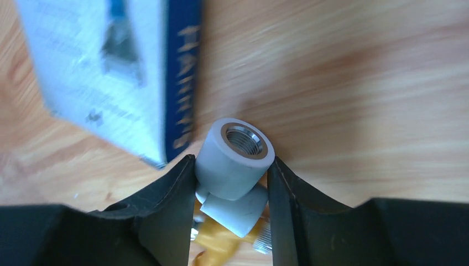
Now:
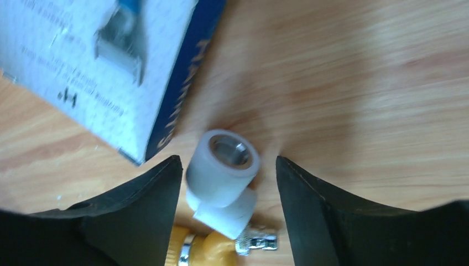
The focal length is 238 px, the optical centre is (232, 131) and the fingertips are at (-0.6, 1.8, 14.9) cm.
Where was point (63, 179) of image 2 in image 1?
[77, 179]
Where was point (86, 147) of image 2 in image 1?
[91, 149]
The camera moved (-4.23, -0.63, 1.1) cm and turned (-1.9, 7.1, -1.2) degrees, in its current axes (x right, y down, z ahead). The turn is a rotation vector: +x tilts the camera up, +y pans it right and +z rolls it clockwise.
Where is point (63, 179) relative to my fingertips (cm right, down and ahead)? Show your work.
Same point in image 1: (77, 179)
Lens distortion: small
With the camera's turn undone = (77, 179) rotated by (1.9, -7.1, 1.2) degrees = (31, 171)
Shift in x = 31 - 63 = -32 px
Pixels from centre = 31 - 232 = -201 px
Depth = (focal length × move right - pixels from centre × move ahead) / shift = (238 × (-4.23) - (-201) × 1.1) / (-32) = (-1006.74 - (-221.1)) / (-32) = -785.64 / (-32) = 24.6 cm
Right of the camera ≈ -17.6 cm
Down from the camera ≈ 5.0 cm
From the fingertips = (right, down, depth) - fingertips = (-17.6, 5.0, 24.6) - (-0.6, 1.8, 14.9) = (-17.0, 3.2, 9.7) cm
Between the fingers? no
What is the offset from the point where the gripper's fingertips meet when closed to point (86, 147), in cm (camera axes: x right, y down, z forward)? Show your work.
Same point in image 1: (91, 149)
Lens distortion: small
With the camera's turn undone = (91, 149) rotated by (1.9, -7.1, 1.2) degrees = (48, 139)
Shift in x = 48 - 86 = -38 px
Pixels from centre = 48 - 232 = -184 px
Depth = (focal length × move right - pixels from centre × move ahead) / shift = (238 × (-4.23) - (-184) × 1.1) / (-38) = (-1006.74 - (-202.4)) / (-38) = -804.34 / (-38) = 21.2 cm
Right of the camera = (x - centre x) × depth / focal length = (86 - 232) × 21.2 / 238 = -13.0 cm
Down from the camera = (y - centre y) × depth / focal length = (147 - 131) × 21.2 / 238 = 1.4 cm
From the fingertips = (right, down, depth) - fingertips = (-13.0, 1.4, 21.2) - (-0.6, 1.8, 14.9) = (-12.4, -0.4, 6.3) cm
Between the fingers? no
